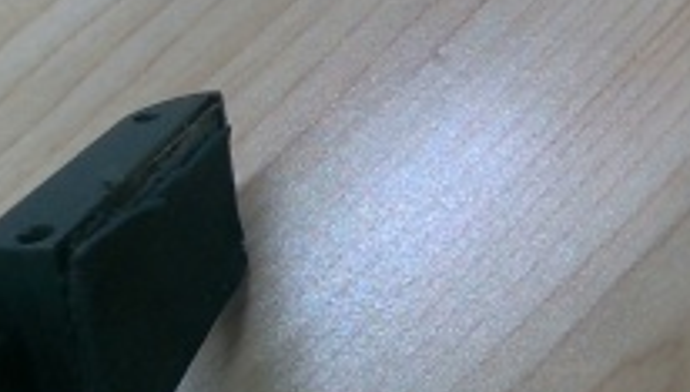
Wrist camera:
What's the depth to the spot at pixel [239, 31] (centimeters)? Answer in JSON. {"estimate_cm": 11.9}
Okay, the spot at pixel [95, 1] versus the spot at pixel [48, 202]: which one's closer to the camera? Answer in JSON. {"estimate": "spot at pixel [48, 202]"}
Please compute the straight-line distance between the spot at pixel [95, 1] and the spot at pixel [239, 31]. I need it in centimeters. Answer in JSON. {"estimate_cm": 2.5}
